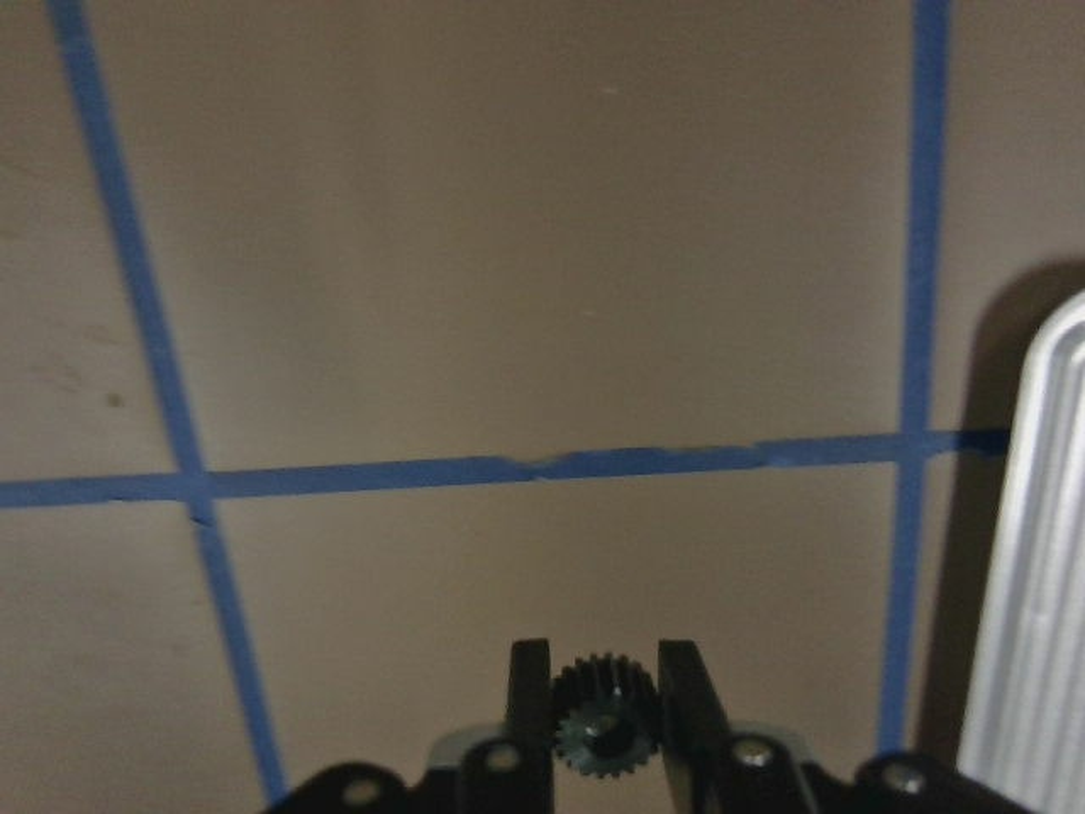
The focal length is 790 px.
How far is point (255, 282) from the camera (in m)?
0.244
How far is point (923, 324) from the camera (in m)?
0.245
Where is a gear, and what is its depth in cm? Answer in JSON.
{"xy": [604, 696], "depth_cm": 14.3}
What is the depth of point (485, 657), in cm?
29.0
